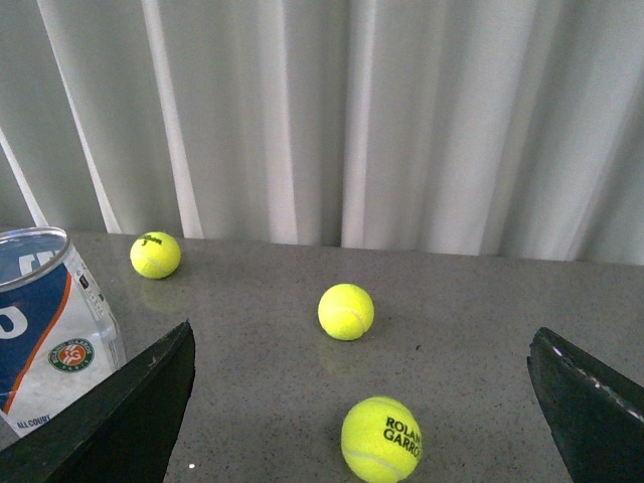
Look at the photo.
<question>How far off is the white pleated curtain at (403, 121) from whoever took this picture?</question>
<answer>Close to 58.7 centimeters.</answer>
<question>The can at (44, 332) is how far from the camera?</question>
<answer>About 23.6 centimeters.</answer>
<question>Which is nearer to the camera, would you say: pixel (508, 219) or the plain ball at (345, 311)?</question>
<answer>The plain ball at (345, 311).</answer>
